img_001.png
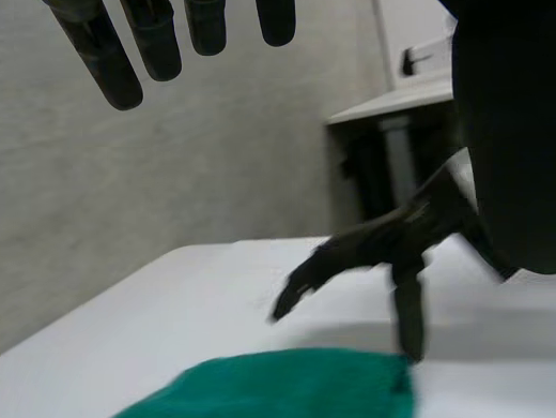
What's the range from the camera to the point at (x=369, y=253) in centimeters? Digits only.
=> 38.9
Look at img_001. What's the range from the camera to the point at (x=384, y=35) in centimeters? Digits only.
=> 232.0
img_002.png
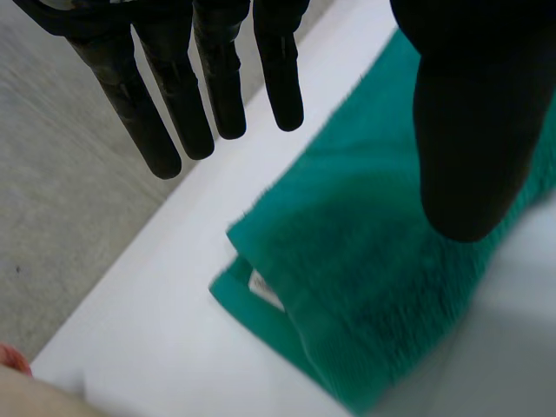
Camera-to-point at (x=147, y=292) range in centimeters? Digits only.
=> 35.3
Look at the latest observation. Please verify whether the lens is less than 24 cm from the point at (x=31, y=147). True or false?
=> false
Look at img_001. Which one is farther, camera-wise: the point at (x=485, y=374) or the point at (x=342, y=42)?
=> point at (x=342, y=42)
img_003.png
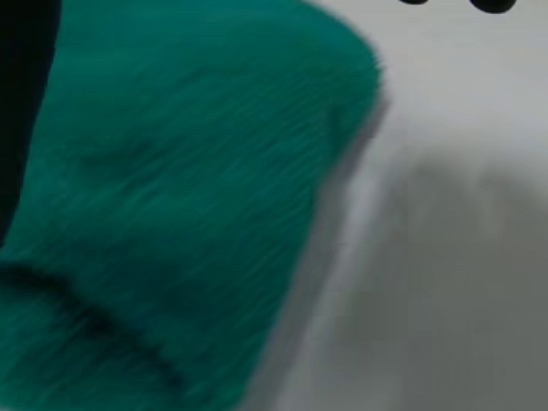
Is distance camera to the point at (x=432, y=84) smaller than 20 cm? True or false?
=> false
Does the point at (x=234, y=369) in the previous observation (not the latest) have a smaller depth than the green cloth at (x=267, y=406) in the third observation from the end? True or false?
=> true
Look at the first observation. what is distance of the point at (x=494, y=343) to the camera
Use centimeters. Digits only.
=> 40.2
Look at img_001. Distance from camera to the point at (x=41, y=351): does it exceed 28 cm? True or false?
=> true
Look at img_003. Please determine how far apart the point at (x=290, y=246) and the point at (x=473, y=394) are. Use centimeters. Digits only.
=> 6.1
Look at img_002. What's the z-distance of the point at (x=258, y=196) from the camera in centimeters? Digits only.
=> 32.3
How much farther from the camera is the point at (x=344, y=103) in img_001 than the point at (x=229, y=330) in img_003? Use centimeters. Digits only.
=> 184.9
